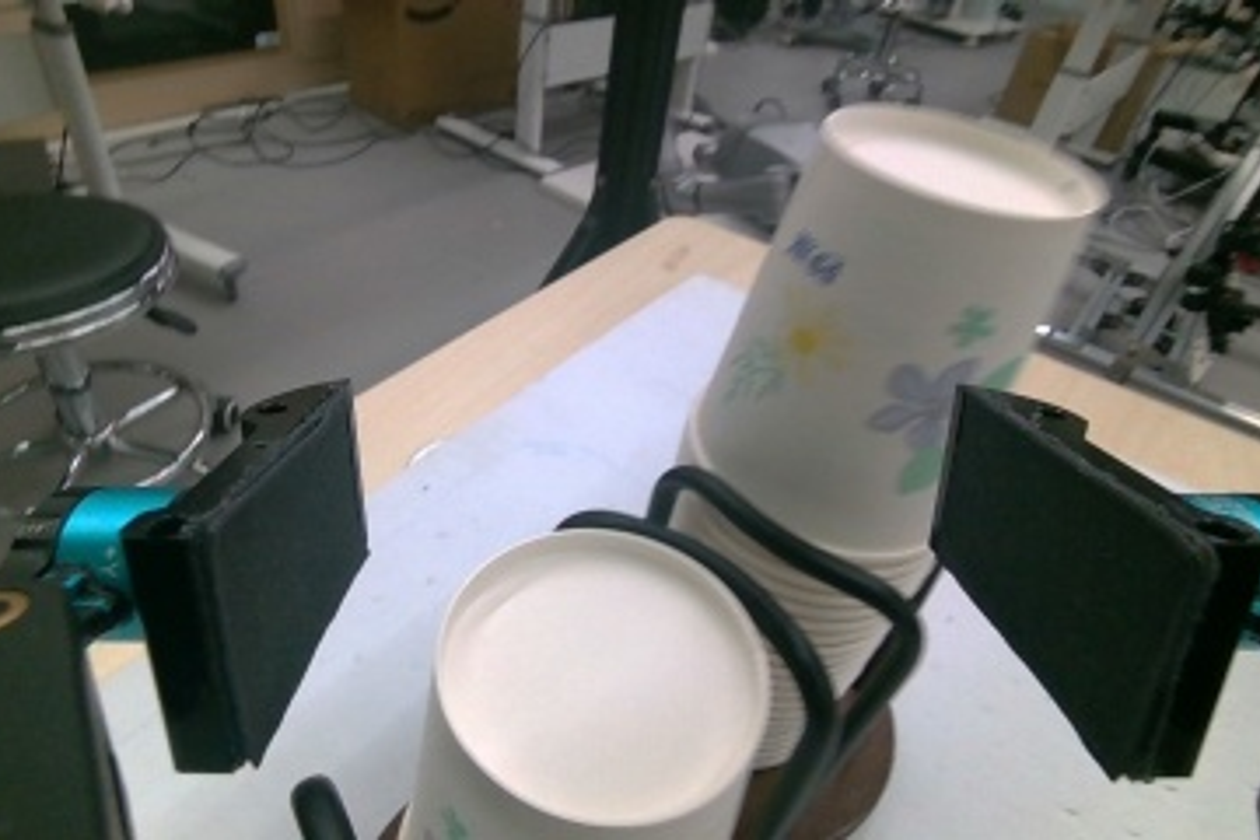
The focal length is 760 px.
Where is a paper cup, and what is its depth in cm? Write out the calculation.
Position in the image: (600, 687)
Endpoints: (435, 686), (764, 686)
Apparent size = 764 - 435 = 329 px
Physical size ≈ 5.4 cm
Distance = focal length × physical size / apparent size = 760 × 5.4 / 329 = 12.5 cm
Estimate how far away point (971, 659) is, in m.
0.298
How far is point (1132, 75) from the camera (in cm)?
260.8
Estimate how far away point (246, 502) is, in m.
0.073
